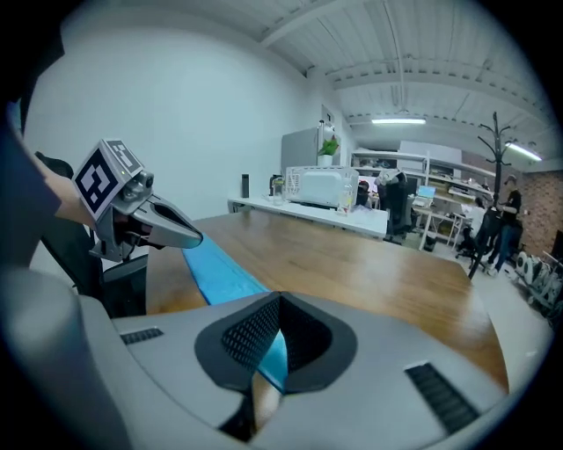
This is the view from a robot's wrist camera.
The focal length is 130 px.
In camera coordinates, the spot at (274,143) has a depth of 1.374 meters.
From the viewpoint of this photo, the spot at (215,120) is 0.879 meters away.
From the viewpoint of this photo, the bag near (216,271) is 0.247 meters away.
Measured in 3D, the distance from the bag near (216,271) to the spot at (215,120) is 1.230 meters.
